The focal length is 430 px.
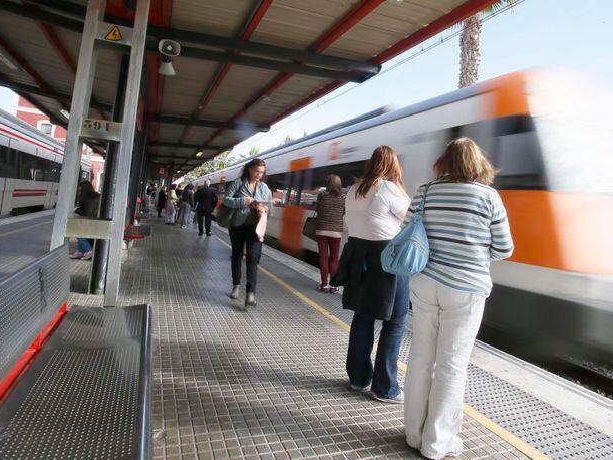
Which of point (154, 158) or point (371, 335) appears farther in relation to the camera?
point (154, 158)

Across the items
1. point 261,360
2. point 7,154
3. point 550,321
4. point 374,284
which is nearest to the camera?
point 374,284

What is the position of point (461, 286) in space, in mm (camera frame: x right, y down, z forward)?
(768, 283, 2191)

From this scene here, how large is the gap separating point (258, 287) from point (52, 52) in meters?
5.61

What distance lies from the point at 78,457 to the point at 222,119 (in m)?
11.3

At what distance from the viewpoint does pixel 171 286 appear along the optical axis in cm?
553

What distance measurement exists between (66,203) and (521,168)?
466 centimetres

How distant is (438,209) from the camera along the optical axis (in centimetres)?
233

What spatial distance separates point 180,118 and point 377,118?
6.89 m

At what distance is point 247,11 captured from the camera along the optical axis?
5591mm

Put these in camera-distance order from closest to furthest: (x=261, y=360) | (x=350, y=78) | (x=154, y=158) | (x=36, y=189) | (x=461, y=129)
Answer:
(x=261, y=360)
(x=461, y=129)
(x=350, y=78)
(x=36, y=189)
(x=154, y=158)

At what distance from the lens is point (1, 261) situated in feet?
20.8

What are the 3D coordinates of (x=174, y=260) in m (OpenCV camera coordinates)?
(-2.31, 0.54, 7.51)

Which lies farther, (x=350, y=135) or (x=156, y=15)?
(x=350, y=135)

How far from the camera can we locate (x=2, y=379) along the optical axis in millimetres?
2035

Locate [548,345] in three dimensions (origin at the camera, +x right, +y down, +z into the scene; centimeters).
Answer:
(272, 129, 498)

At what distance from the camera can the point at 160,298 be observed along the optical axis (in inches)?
193

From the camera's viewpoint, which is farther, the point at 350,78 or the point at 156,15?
the point at 350,78

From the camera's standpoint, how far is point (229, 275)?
6.63m

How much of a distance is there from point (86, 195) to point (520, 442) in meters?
6.18

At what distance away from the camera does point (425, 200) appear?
2.42 meters

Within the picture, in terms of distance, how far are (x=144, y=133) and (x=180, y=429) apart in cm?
1084

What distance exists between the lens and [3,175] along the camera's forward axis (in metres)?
12.0
